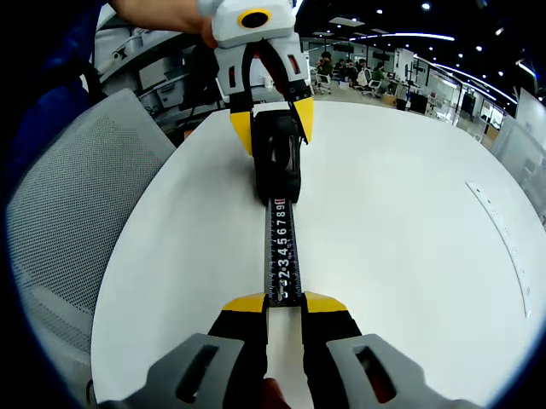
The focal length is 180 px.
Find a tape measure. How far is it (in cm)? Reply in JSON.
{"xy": [283, 285], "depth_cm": 12.0}
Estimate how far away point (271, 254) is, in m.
0.139
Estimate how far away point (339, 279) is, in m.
0.135
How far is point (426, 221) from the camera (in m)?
0.166
